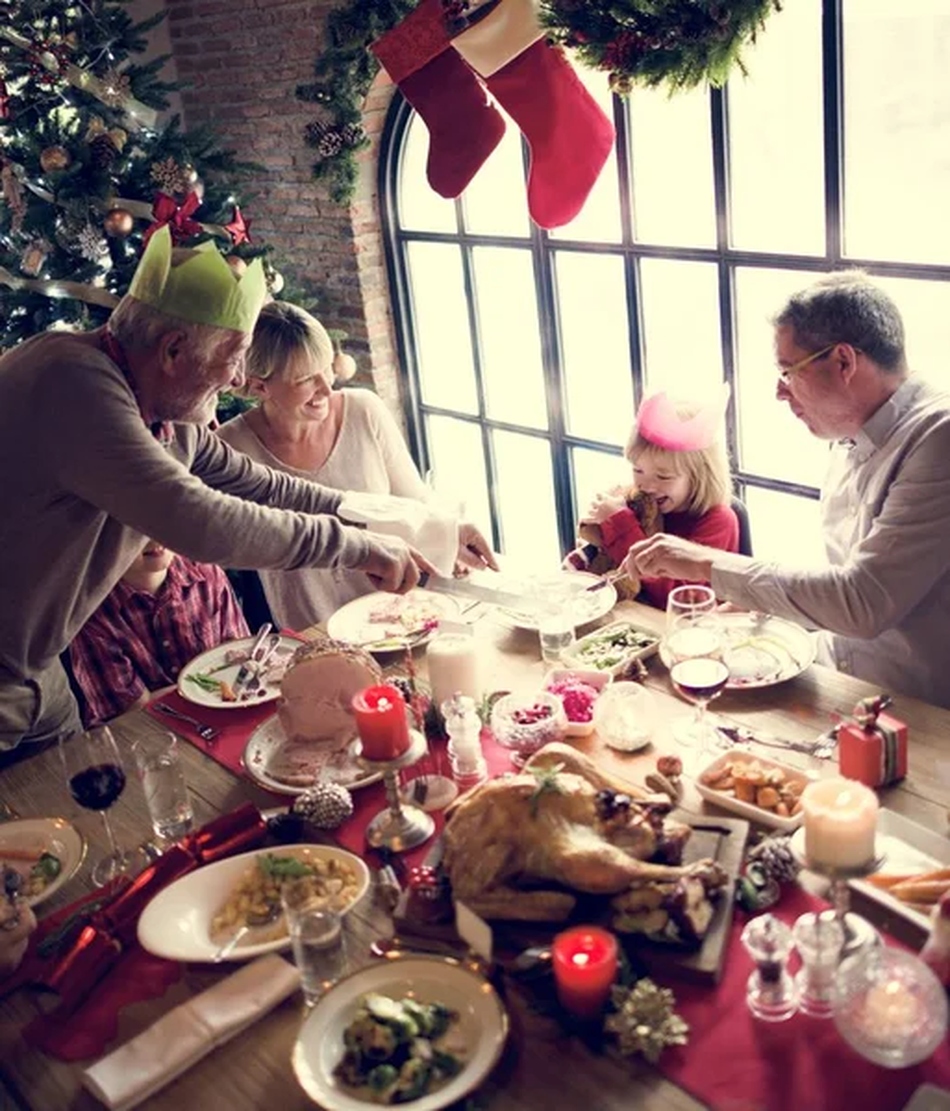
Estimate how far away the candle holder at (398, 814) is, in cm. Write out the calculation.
Opposite edges: (410, 730), (422, 846)
Real span ≈ 18.3 cm
Apparent span = √((422 - 410)² + (846 - 730)²) = 117 px
Focal length ≈ 1150 px
Distance = focal length · real span / apparent span = 1150 · 18.3 / 117 = 179.9 cm
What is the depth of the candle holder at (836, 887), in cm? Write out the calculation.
Opposite edges: (799, 828), (863, 949)
Real span ≈ 17.1 cm
Apparent span = √((863 - 799)² + (949 - 828)²) = 137 px
Distance = focal length · real span / apparent span = 1150 · 17.1 / 137 = 143.5 cm
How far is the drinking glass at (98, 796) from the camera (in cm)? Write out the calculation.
Opposite edges: (82, 730), (119, 877)
Real span ≈ 23.9 cm
Apparent span = √((119 - 82)² + (877 - 730)²) = 152 px
Distance = focal length · real span / apparent span = 1150 · 23.9 / 152 = 180.8 cm
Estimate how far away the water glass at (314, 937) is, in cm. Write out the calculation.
Opposite edges: (288, 884), (315, 1004)
Real span ≈ 16.0 cm
Apparent span = √((315 - 288)² + (1004 - 884)²) = 123 px
Distance = focal length · real span / apparent span = 1150 · 16.0 / 123 = 149.6 cm
